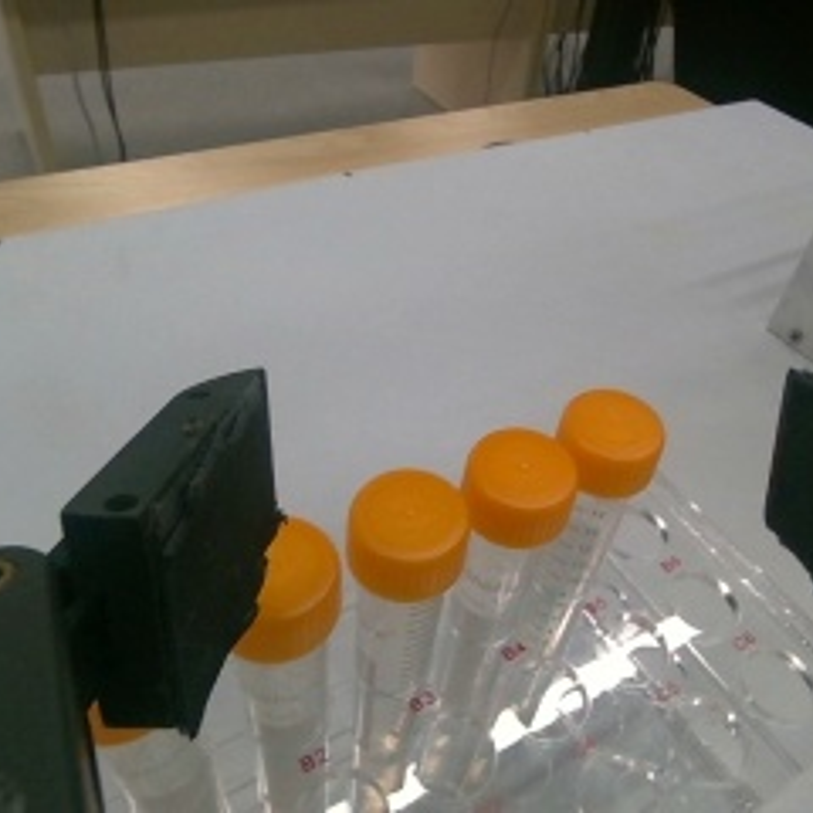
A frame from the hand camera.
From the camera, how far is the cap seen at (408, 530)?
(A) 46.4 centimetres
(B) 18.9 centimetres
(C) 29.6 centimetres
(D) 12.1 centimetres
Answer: D
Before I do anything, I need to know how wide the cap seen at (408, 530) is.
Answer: 1.9 centimetres
